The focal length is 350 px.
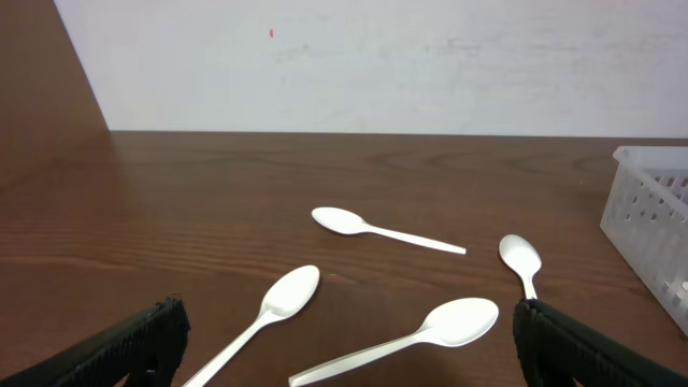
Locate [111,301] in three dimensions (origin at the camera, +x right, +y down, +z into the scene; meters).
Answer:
(-0.213, 0.097, 0.312)

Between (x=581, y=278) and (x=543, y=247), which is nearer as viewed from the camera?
(x=581, y=278)

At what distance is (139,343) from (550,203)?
0.451 m

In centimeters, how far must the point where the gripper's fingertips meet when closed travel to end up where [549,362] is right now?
5.0

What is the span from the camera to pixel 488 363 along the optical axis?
0.826 feet

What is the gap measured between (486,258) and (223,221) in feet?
0.961

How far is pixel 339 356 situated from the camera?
261 millimetres

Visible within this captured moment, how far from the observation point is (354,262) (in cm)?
34.5

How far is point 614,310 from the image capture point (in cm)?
28.7

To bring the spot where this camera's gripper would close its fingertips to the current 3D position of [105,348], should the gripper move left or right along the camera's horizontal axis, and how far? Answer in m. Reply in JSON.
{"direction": "left", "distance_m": 0.046}

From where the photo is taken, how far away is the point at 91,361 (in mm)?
64

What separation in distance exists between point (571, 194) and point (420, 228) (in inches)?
8.25

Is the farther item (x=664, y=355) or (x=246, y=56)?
(x=246, y=56)

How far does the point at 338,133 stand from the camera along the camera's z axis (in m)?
0.620

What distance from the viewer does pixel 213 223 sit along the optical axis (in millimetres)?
409

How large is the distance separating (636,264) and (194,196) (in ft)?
1.622

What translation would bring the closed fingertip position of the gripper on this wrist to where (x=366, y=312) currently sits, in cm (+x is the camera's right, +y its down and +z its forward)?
(1.7, 6.6, 20.0)

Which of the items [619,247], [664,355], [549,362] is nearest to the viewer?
[549,362]

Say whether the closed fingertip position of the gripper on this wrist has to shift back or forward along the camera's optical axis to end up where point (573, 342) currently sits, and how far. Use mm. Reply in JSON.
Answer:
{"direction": "back", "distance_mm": 27}

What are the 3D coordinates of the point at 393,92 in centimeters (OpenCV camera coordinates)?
(7.6, -16.3, 56.4)

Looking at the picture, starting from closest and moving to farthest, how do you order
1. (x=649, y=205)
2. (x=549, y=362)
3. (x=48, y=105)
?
(x=549, y=362) < (x=649, y=205) < (x=48, y=105)

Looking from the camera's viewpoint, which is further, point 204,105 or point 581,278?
point 204,105

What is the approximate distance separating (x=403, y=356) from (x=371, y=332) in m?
0.031

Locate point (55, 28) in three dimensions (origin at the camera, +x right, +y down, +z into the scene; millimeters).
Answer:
(-472, -268, 560)

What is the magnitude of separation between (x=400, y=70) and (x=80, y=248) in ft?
1.580

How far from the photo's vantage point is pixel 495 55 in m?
0.514

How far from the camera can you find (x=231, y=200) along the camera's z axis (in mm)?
448
